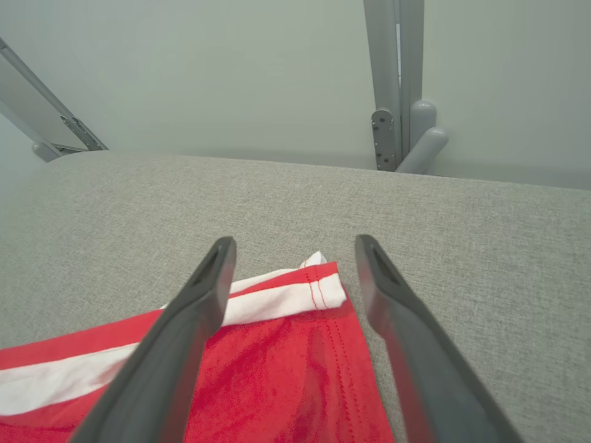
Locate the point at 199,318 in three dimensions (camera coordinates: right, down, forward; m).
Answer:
(-0.025, 0.025, 0.078)

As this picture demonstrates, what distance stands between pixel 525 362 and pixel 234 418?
14.9 centimetres

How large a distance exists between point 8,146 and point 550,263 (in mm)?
1208

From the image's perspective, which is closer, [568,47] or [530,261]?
[530,261]

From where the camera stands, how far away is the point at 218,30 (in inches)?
20.00

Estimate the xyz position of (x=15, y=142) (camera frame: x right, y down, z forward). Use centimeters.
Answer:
(-82.4, -23.3, 84.9)

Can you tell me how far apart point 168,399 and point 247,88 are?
60.5 centimetres

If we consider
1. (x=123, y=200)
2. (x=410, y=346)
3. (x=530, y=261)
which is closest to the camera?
(x=410, y=346)

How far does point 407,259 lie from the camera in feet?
0.663

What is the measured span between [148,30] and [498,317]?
27.35 inches

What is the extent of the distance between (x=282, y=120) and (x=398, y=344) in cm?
59.9

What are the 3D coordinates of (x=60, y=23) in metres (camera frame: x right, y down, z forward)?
(-0.513, -0.435, 0.630)

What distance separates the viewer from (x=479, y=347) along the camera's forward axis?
159 millimetres

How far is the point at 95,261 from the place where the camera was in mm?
279

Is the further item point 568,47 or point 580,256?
point 568,47

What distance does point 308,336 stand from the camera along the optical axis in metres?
0.178

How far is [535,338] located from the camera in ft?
0.510

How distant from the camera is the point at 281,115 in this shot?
609 millimetres

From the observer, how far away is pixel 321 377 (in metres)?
0.161

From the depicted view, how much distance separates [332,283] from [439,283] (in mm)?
68

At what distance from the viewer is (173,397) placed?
62 mm

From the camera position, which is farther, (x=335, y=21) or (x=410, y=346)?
(x=335, y=21)

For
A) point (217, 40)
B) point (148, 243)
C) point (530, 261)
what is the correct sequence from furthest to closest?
point (217, 40) > point (148, 243) > point (530, 261)
